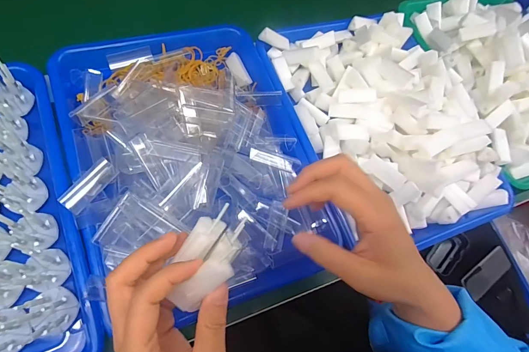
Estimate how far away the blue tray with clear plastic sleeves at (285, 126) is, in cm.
35.0
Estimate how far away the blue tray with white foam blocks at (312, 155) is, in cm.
41.4
